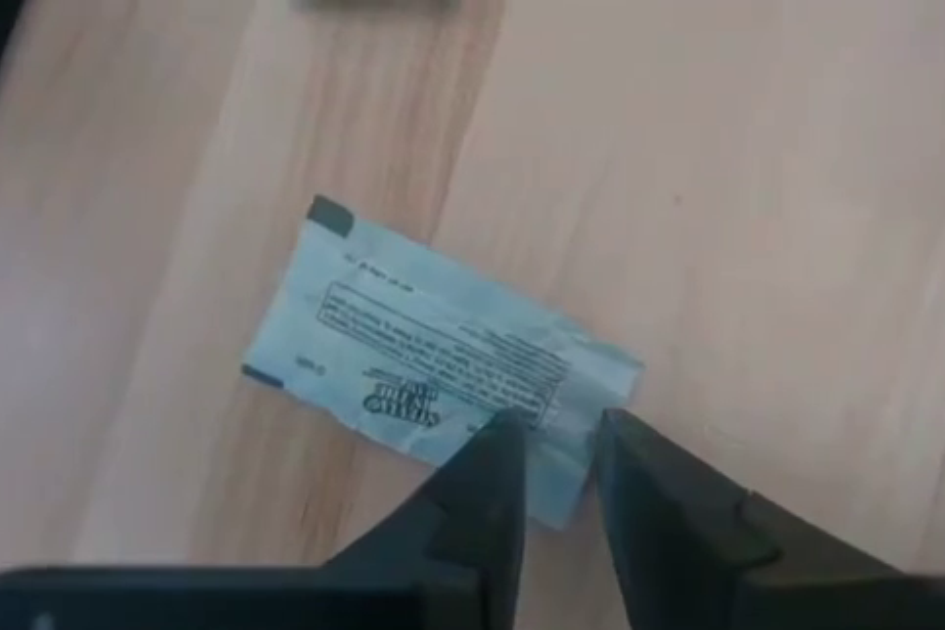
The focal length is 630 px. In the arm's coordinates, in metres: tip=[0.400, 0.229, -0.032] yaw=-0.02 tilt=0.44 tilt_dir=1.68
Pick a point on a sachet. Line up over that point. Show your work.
Sachet: pixel (443, 362)
Where the gripper would land: (560, 457)
Offset right in the image ≈ -0.016 m
Offset up in the image ≈ 0.015 m
Image right, in the arm's axes = (cos(yaw), sin(yaw)) = (cos(-0.02), sin(-0.02)) = (1.000, -0.020)
Image up, in the arm's axes = (-sin(yaw), cos(yaw)) = (0.020, 1.000)
Move = offset right * image right + offset up * image up = -0.016 * (1.000, -0.020) + 0.015 * (0.020, 1.000) = (-0.016, 0.015) m
New position = tip + move = (0.400, 0.229) + (-0.016, 0.015) = (0.384, 0.244) m
Distance to move = sqrt((-0.016)^2 + 0.015^2) = 0.022 m
Lined up to begin with (within 0.02 m)? 0.022 >= 0.02, so no
